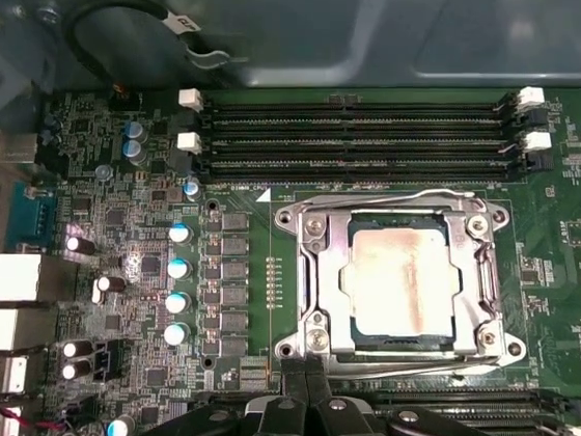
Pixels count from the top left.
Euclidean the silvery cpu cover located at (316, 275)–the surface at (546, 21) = 13 cm.
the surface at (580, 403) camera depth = 15 cm.
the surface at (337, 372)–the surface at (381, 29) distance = 14 cm.
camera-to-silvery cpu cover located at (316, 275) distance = 17 cm.
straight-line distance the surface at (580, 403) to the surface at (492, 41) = 14 cm.
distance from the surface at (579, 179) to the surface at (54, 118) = 24 cm.
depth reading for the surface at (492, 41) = 17 cm.
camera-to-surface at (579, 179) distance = 19 cm.
